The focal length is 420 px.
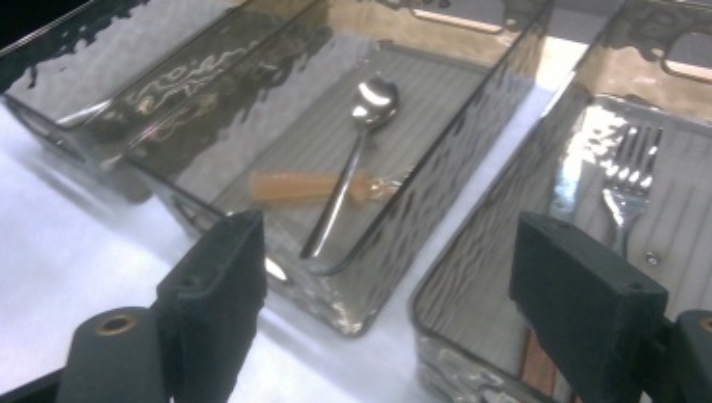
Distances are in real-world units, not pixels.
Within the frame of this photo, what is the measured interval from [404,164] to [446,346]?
17.2cm

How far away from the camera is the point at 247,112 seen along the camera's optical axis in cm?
30.0

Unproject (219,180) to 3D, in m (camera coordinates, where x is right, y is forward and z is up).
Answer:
(-0.098, 0.301, 0.015)

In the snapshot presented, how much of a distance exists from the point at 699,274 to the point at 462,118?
0.154 meters

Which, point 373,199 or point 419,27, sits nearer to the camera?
point 373,199

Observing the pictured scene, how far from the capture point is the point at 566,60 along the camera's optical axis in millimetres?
348

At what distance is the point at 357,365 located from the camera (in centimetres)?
21.8

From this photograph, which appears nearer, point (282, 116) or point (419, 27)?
point (282, 116)

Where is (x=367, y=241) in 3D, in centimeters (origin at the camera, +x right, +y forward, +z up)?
(0.5, 17.6, -1.7)

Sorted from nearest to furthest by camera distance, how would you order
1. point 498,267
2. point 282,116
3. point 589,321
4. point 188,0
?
point 589,321 < point 498,267 < point 282,116 < point 188,0

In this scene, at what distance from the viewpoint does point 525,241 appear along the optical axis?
94mm

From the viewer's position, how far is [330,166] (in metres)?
0.308

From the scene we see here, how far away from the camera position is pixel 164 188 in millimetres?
215

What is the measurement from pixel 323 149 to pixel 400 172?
0.213 feet

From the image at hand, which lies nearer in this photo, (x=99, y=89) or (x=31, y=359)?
(x=31, y=359)

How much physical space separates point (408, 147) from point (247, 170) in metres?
0.121

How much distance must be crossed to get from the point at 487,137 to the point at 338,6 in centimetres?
16.2

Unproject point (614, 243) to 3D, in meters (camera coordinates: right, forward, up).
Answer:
(0.149, 0.242, -0.025)

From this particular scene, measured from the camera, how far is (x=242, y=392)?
0.216 meters

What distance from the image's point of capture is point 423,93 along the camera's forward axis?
34.6cm

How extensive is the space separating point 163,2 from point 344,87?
0.714 ft

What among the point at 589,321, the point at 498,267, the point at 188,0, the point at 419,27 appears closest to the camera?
the point at 589,321

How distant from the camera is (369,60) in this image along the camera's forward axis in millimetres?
385
